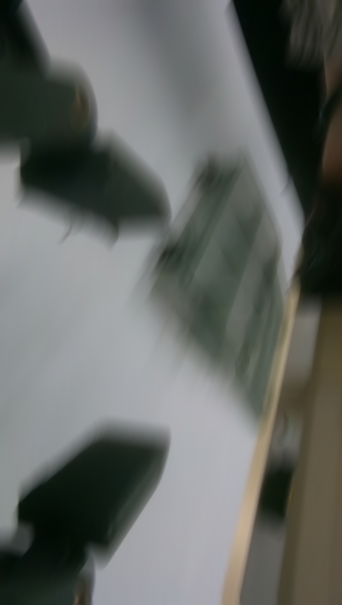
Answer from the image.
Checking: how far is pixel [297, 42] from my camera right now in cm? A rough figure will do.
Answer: 30 cm
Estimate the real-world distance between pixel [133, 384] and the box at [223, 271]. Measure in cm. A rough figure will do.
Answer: 12 cm
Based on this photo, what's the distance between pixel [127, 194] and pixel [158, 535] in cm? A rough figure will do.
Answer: 28 cm
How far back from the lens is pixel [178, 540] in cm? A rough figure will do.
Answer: 27 cm
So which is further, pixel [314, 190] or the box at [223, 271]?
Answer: pixel [314, 190]
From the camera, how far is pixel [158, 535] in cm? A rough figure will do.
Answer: 25 cm
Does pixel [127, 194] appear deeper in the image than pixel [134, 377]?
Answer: no
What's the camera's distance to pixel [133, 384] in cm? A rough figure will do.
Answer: 24 cm
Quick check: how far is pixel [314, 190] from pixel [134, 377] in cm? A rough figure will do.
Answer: 31 cm
